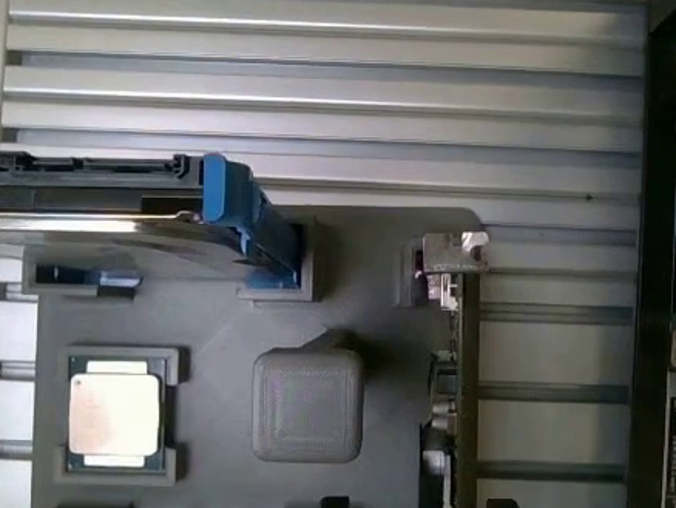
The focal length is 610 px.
(1) Please give distance of the gpu located at [443, 426] from the square CPU chip located at [114, 414].
A) 15.7 cm
B) 10.9 cm
Solution: A
(2) How much distance separates the camera from the gpu located at [443, 426]?
A) 11.8 cm
B) 22.2 cm
Solution: B
(3) Range to the spot at pixel [139, 17]?
A) 152.0 cm
B) 32.5 cm
C) 70.3 cm
Solution: B
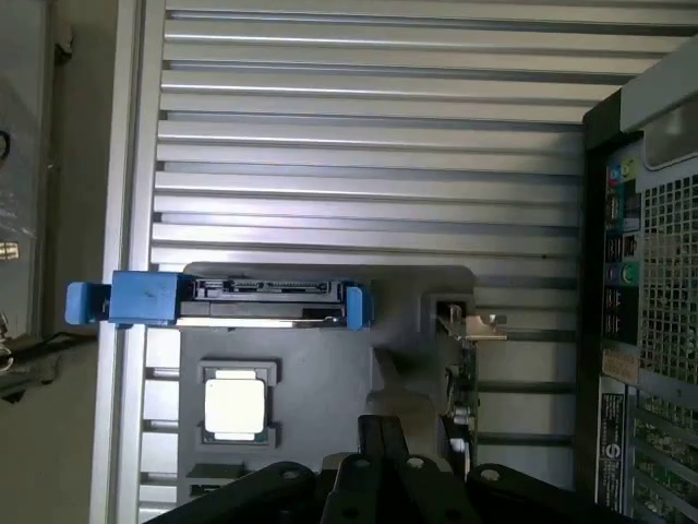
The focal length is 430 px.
(4) Please give distance of the table located at [371, 132] from the gpu located at [464, 376].
A) 19.1 cm
B) 4.6 cm
C) 9.4 cm
D) 39.1 cm
Solution: A
(5) How much distance separates the camera from the spot at pixel [495, 194]?
A) 15.5 cm
B) 32.9 cm
Solution: B
(6) Range to the holder located at [404, 316]?
A) 3.4 cm
B) 32.1 cm
C) 7.1 cm
D) 15.1 cm
Solution: B
